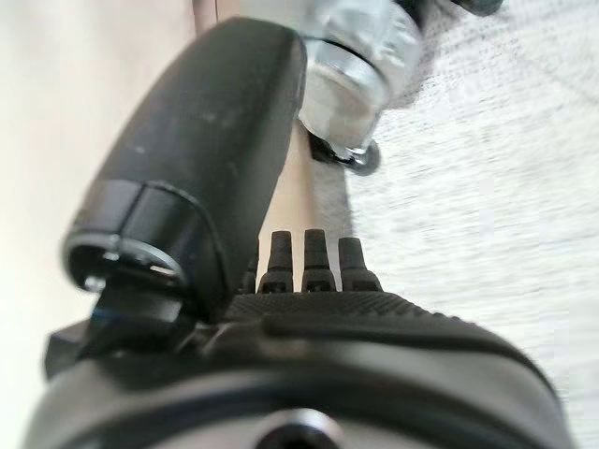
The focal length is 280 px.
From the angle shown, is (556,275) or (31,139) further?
(556,275)

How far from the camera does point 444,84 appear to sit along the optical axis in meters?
0.511

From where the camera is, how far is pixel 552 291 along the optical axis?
47.9 centimetres

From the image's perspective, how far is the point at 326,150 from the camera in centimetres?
58.7

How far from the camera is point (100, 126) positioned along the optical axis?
243 millimetres

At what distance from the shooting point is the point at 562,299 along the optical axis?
47.5 cm

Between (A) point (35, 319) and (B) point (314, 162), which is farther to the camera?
(B) point (314, 162)

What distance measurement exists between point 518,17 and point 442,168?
0.883ft

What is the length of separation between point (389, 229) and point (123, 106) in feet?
1.599

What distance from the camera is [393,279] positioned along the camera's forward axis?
1.856ft

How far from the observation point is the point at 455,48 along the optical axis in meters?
0.500

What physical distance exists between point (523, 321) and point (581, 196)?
229mm

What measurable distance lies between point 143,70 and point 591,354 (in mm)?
782

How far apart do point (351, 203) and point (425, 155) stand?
158mm

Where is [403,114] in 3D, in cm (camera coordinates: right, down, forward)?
(23.9, -20.4, 53.6)

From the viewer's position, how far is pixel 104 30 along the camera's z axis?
25.4 cm

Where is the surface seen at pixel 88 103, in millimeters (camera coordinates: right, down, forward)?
(-159, -101, 240)

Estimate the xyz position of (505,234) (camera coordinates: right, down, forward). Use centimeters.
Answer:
(40.1, 2.0, 49.7)

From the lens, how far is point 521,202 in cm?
48.5

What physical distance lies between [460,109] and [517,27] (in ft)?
0.496

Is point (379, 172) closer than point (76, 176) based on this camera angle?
No
